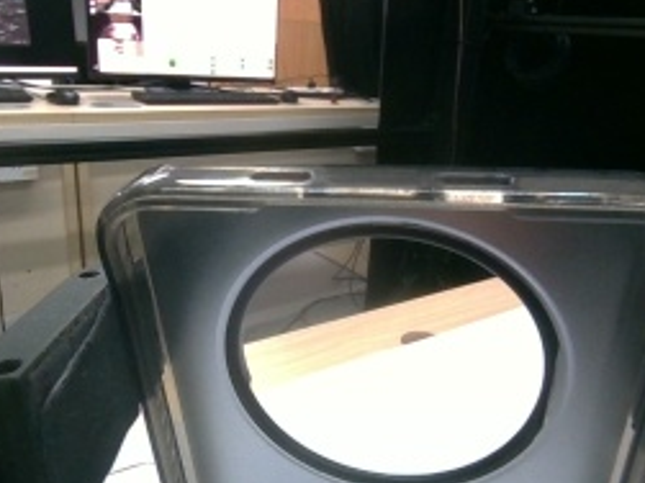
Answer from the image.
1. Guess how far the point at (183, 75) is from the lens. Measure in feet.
5.9
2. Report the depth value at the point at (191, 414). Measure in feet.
0.3
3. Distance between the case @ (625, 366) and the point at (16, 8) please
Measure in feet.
5.7
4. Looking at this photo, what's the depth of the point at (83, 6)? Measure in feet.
5.1
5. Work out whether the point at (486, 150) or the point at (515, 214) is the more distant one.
point at (486, 150)
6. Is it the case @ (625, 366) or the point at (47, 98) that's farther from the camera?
point at (47, 98)
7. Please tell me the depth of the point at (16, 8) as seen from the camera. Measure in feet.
4.8
